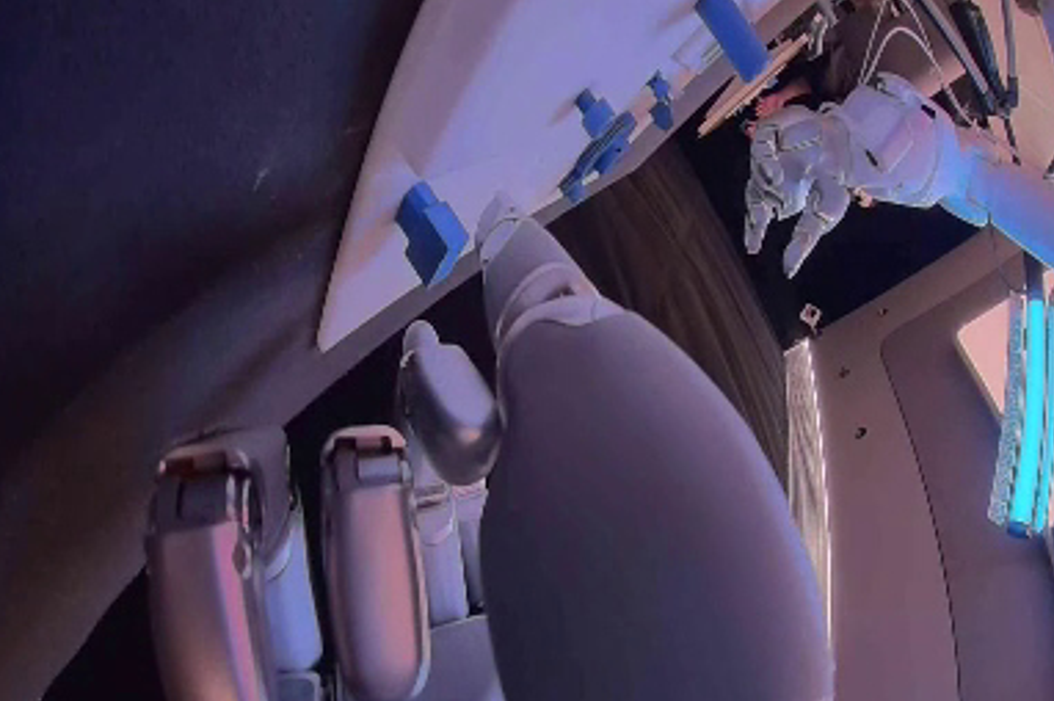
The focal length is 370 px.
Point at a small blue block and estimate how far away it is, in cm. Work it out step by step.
Location: (437, 241)
Edges: (406, 248), (453, 215)
Size in the image = sqrt((453 - 406)^2 + (248 - 215)^2) = 57 px
True size: about 2.1 cm
Depth = focal length * true size / size in the image = 370 * 2.1 / 57 = 13.6 cm
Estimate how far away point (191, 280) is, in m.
0.076
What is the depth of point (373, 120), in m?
0.092
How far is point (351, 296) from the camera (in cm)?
16.4
